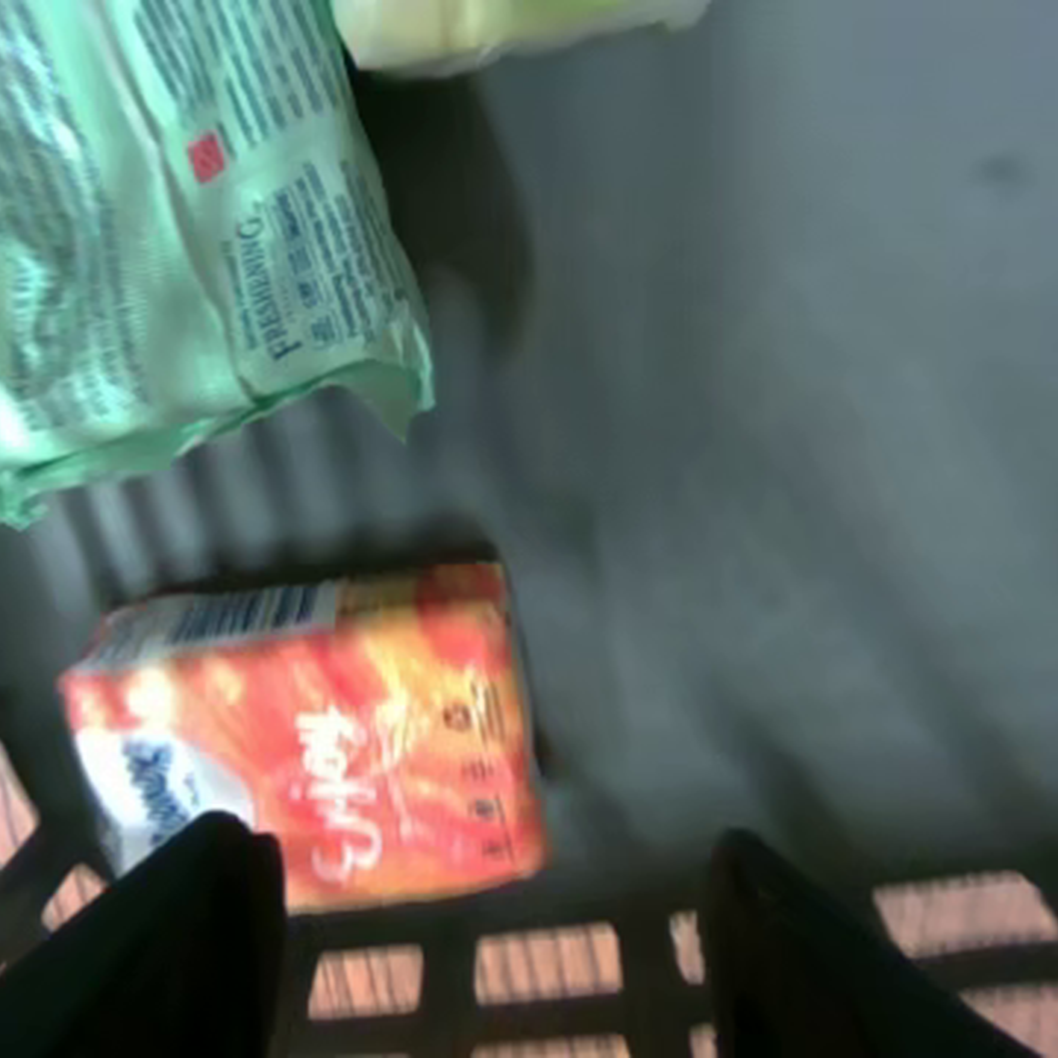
A vertical line starts at the photo's centre and slides sideways. To reach a side edge without ever crossing the packet seen at [304, 706], which way should it slide, right or left?
Right

If the photo is trimmed a little at a time from the top, which of the paler green wrapper or the packet seen at [304, 706] gets cut off first?
The paler green wrapper

